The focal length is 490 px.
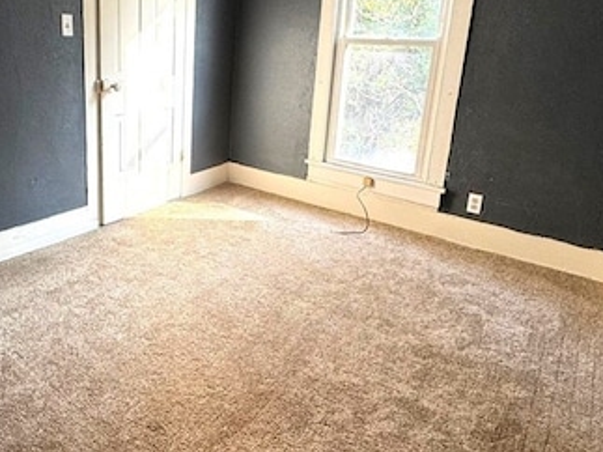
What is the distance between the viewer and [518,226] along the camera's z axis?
3182 mm

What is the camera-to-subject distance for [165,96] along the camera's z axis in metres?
3.21

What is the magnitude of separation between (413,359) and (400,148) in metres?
1.65

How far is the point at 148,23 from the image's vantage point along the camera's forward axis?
9.45 feet

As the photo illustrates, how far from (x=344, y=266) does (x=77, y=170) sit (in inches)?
64.1

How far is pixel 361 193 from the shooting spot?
358 cm

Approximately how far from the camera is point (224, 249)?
2.88m

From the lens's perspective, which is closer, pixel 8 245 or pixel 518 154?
pixel 8 245

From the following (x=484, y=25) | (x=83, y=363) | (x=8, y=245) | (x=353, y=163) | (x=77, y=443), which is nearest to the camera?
(x=77, y=443)

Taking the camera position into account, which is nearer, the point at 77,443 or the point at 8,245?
the point at 77,443

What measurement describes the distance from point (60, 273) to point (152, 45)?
5.16ft

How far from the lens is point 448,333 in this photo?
7.78 ft

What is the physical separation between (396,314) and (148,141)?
1.88 metres

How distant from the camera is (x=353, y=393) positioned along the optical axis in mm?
1905

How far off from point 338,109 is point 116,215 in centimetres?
171

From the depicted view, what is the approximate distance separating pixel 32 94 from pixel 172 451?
6.12ft

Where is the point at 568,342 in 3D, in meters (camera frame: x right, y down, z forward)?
(1.06, 0.45, 2.42)

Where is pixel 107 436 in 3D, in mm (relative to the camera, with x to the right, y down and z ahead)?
(-607, 640, 1513)

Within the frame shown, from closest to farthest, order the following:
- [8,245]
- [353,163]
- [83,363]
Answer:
[83,363]
[8,245]
[353,163]

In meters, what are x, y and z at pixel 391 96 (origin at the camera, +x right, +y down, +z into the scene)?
(0.55, -0.87, 3.35)

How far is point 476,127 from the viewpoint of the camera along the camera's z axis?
312cm

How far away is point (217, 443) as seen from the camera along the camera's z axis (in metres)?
1.58

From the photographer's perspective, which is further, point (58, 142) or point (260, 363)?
point (58, 142)
